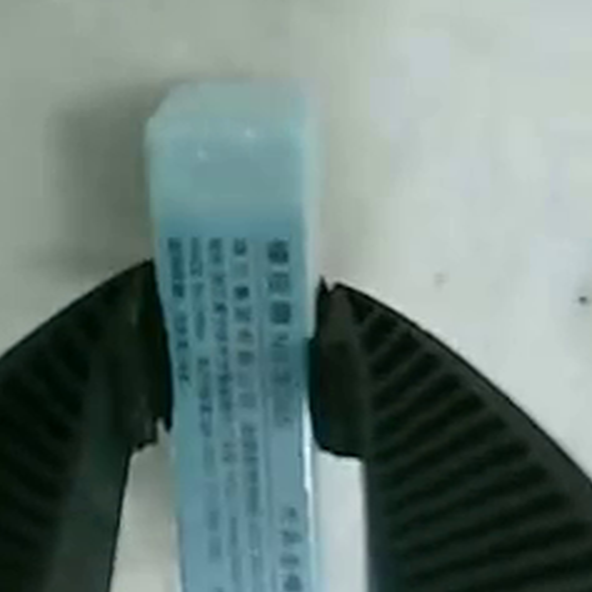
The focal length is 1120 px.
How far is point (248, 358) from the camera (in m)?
0.121
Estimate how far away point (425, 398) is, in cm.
10.7
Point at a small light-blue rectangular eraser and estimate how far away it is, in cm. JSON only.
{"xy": [228, 206], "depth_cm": 11.5}
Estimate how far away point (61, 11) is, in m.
0.123
